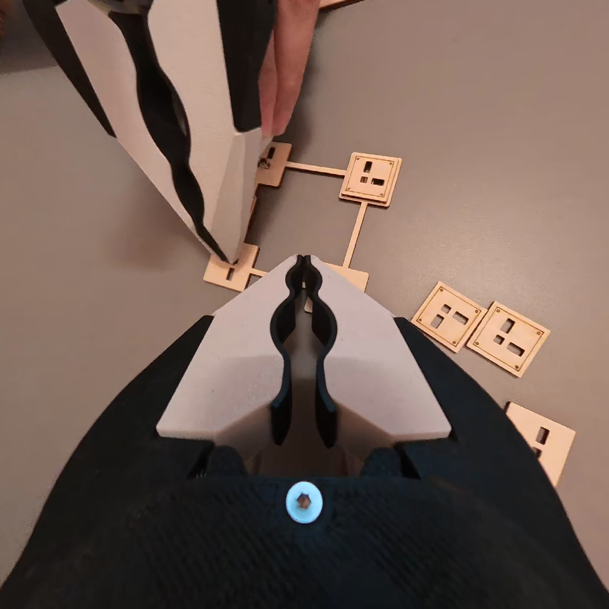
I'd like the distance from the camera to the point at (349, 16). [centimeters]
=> 16.7 cm
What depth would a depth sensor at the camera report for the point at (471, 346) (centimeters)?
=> 13.1 cm
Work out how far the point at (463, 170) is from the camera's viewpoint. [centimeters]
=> 14.2 cm
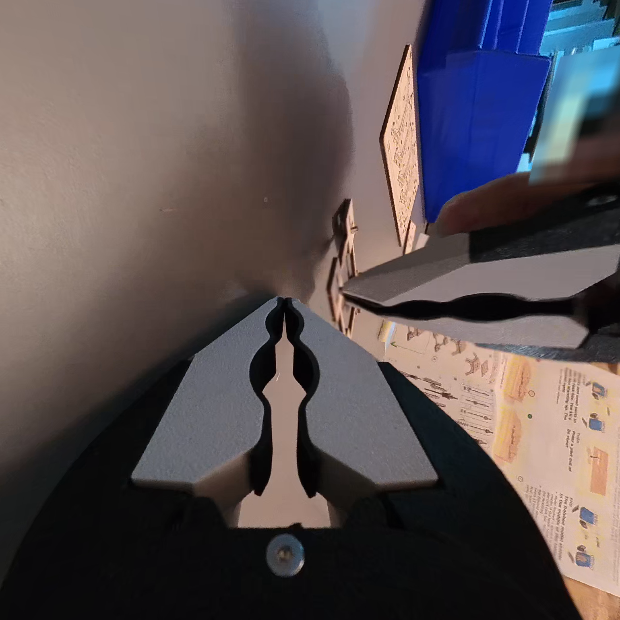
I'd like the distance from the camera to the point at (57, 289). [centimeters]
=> 6.7 cm
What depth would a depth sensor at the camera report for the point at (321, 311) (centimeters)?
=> 20.9 cm
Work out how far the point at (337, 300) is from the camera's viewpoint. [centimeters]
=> 22.3 cm
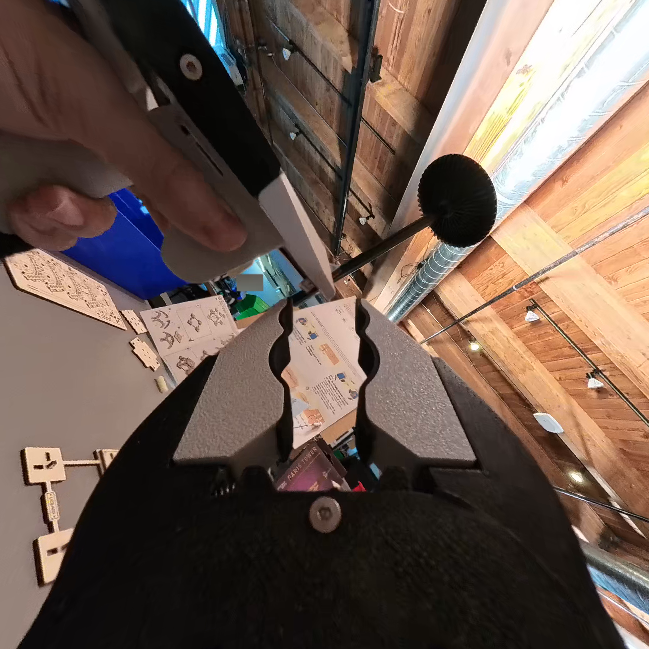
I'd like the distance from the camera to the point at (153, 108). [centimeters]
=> 9.1 cm
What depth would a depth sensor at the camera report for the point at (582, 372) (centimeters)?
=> 293.4 cm
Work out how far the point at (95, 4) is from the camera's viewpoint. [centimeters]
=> 7.1 cm
